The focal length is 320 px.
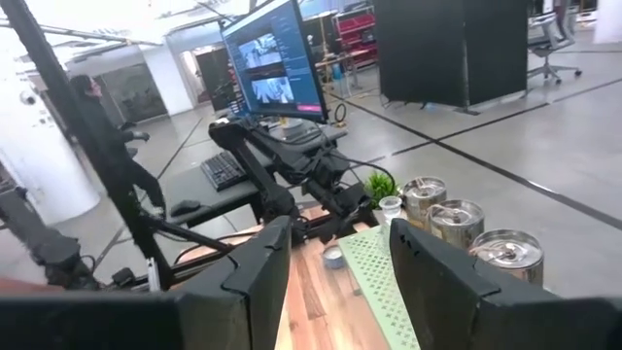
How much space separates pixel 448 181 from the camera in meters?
2.77

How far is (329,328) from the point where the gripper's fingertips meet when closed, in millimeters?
608

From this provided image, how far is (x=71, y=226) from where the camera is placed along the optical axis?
399.0 centimetres

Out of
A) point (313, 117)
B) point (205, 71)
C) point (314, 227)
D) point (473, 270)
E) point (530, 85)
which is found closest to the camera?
point (473, 270)

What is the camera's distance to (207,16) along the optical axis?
5.59 meters

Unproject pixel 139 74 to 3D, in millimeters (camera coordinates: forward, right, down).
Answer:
(5681, -3102, -1855)

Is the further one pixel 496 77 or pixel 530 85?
pixel 530 85

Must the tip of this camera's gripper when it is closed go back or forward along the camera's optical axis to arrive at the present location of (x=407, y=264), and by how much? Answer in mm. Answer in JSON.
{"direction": "back", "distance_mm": 19}

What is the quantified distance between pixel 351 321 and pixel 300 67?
0.83 metres

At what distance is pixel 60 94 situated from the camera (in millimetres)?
677

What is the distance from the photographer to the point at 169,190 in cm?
145.8

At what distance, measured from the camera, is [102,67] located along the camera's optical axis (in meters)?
5.52

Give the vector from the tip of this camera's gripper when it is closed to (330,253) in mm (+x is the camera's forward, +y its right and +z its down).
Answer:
(702, 41, 178)

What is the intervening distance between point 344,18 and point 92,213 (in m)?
5.04

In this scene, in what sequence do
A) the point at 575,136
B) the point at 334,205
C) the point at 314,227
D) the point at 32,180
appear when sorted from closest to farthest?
the point at 334,205, the point at 314,227, the point at 575,136, the point at 32,180

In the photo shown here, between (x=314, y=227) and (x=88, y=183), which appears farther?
(x=88, y=183)

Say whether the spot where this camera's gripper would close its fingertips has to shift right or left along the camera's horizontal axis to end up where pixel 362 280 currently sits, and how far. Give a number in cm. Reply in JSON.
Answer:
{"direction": "right", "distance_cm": 7.7}

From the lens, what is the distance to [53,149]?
13.234 feet

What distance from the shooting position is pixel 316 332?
0.64 meters

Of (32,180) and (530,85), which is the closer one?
(32,180)

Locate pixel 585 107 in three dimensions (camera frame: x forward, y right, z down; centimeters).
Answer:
(338.1, 297.2, -75.0)

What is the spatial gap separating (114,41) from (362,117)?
4437 mm

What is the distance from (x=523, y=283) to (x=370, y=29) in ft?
20.98

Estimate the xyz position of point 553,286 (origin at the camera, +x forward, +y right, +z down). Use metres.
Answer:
(1.593, 1.237, 0.558)

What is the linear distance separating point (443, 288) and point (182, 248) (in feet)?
3.49

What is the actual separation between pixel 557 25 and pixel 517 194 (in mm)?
3475

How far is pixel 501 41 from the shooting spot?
376.7cm
